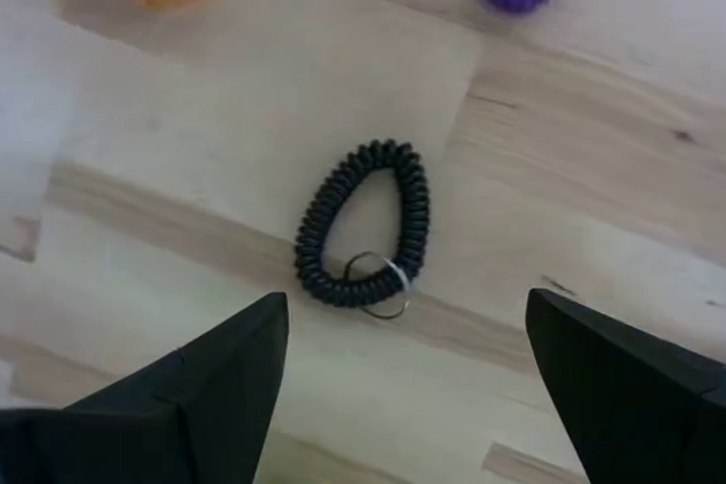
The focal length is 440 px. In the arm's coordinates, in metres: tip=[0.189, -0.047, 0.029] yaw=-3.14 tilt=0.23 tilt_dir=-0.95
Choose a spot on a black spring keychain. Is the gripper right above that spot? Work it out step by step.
Black spring keychain: at (343, 293)
Going straight down, the gripper lands at: (422, 273)
Gap right in the picture ≈ -0.027 m
Gap up in the picture ≈ -0.007 m
Picture right, in the arm's axes = (cos(yaw), sin(yaw)) = (cos(-3.14), sin(-3.14)) = (-1.000, -0.002)
Picture up, in the arm's axes = (-sin(yaw), cos(yaw)) = (0.002, -1.000)
Move = gap right * picture right + gap up * picture up = -0.027 * (-1.000, -0.002) + (-0.007) * (0.002, -1.000) = (0.027, 0.007) m
New position = tip + move = (0.189, -0.047) + (0.027, 0.007) = (0.216, -0.040) m
Length of the move = sqrt(0.027^2 + 0.007^2) = 0.028 m
Lined up (within 0.02 m)? 0.028 >= 0.02, so no
